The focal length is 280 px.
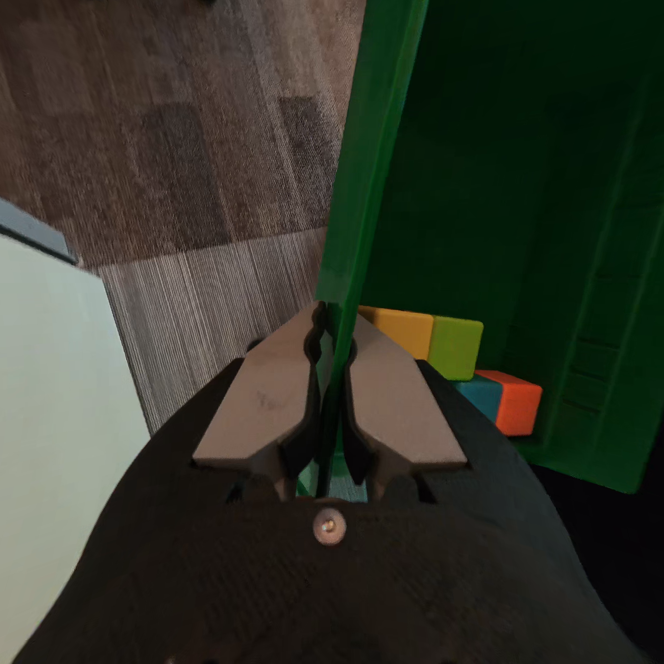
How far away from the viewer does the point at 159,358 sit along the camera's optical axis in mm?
899

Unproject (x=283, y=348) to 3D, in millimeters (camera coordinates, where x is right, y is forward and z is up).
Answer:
(-17, 100, -6)

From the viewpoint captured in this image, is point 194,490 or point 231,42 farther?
point 231,42

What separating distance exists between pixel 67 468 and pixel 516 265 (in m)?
0.784

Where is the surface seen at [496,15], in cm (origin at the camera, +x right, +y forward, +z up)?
(9.8, 16.7, 18.9)

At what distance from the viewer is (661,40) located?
0.166 metres

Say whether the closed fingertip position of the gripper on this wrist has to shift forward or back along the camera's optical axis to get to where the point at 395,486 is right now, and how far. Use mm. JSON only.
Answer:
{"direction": "back", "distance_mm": 93}

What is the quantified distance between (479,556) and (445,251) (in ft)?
0.672

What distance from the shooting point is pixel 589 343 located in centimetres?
19.8

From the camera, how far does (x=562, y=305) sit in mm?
213

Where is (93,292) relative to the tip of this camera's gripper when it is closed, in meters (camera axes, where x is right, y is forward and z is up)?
(-0.678, 0.639, 0.099)

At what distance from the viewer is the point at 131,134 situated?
910mm

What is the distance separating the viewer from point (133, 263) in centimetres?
89.3

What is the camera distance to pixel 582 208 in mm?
207

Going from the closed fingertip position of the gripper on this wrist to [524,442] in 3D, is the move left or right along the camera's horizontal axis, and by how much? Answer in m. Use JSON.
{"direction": "right", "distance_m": 0.152}

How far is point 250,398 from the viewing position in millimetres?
80

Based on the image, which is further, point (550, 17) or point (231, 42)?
point (231, 42)

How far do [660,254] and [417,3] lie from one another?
20.5 cm

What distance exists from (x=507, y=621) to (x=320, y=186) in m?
1.189

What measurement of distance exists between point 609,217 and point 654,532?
0.648 feet

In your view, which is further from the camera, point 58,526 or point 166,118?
point 166,118

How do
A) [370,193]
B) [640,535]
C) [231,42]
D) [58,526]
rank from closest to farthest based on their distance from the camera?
[370,193] < [640,535] < [58,526] < [231,42]

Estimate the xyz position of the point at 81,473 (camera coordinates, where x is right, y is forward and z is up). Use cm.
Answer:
(-49.9, 55.5, -28.2)

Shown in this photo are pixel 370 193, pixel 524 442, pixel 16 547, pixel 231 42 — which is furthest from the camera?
pixel 231 42

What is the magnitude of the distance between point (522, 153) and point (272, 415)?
0.271 m

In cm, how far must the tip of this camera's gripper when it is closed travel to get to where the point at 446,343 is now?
8.1

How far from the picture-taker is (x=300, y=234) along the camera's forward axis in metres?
1.038
